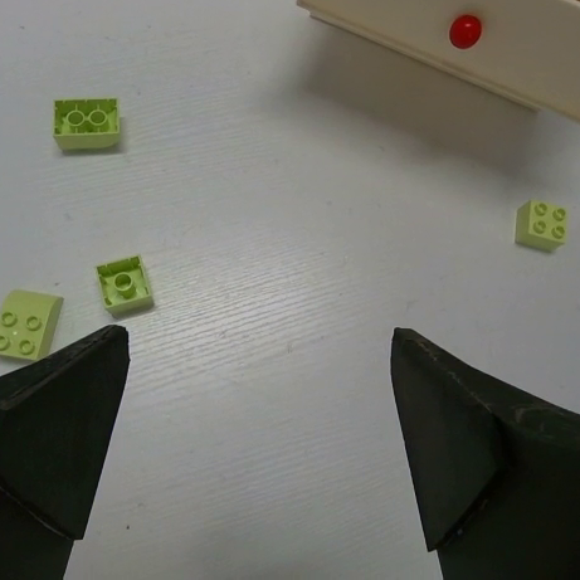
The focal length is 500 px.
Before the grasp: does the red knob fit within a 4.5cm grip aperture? yes
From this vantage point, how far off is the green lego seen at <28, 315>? 32.6cm
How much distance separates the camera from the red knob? 30.2cm
